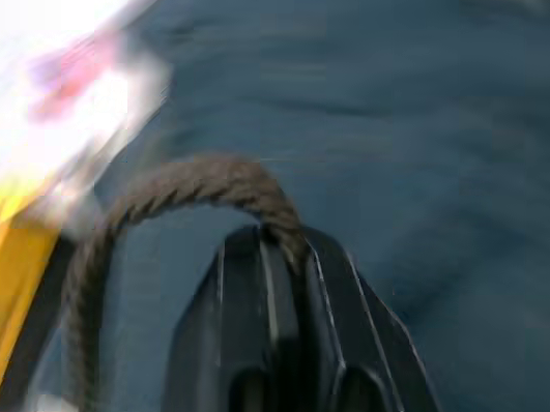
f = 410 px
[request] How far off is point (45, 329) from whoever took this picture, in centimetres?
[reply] 37.1 centimetres.
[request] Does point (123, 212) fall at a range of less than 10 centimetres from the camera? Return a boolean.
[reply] True
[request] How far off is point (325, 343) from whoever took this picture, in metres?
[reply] 0.060 metres.
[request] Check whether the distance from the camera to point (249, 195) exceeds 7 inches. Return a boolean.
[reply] False
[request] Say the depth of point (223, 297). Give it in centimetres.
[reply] 6.3 centimetres.
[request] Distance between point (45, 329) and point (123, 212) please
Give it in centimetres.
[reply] 37.1 centimetres.
